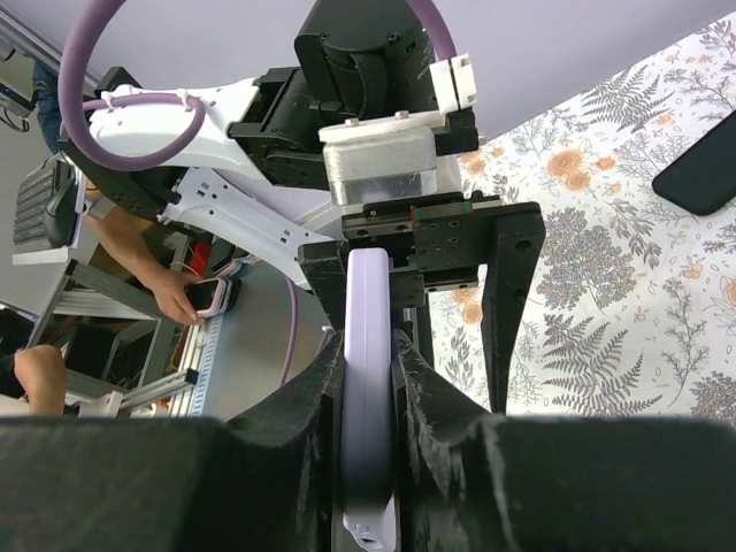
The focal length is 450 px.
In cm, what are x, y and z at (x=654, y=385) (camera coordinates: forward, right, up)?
(42.0, 26.6, -9.9)

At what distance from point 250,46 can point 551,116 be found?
1.516 ft

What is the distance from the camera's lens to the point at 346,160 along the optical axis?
0.541 feet

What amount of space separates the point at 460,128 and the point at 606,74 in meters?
0.66

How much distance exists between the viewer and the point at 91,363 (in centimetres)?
254.6

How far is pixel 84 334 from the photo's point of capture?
102.85 inches

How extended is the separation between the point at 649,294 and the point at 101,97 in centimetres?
56.2

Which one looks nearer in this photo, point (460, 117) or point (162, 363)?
point (460, 117)

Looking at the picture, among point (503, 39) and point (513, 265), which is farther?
point (503, 39)

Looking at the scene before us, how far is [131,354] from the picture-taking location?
2614mm

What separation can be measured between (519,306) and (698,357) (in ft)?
0.95

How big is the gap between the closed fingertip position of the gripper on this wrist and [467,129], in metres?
0.09

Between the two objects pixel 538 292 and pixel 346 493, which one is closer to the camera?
pixel 346 493

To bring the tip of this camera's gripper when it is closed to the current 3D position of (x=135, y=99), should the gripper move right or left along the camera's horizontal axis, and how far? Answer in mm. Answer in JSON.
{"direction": "left", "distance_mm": 200}

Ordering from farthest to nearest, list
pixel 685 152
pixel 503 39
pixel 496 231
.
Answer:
pixel 503 39 → pixel 685 152 → pixel 496 231

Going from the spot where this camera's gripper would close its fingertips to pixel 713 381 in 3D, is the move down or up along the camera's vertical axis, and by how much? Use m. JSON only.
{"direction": "down", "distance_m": 0.070}

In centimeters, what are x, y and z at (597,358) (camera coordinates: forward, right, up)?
(46.4, 23.3, -8.0)

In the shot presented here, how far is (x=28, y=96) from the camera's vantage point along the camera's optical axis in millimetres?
681

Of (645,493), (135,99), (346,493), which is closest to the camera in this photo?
(645,493)

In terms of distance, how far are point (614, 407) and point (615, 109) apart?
0.40m

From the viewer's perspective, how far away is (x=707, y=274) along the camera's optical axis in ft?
1.44

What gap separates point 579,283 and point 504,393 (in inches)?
12.52

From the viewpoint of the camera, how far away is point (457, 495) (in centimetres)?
4.4

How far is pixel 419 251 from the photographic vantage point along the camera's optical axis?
236 mm

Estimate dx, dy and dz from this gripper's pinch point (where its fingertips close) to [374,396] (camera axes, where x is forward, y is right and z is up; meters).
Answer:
(-0.046, 0.002, -0.007)

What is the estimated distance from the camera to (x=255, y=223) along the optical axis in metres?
0.52

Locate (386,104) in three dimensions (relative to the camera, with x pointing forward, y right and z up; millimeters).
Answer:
(237, 8, 93)
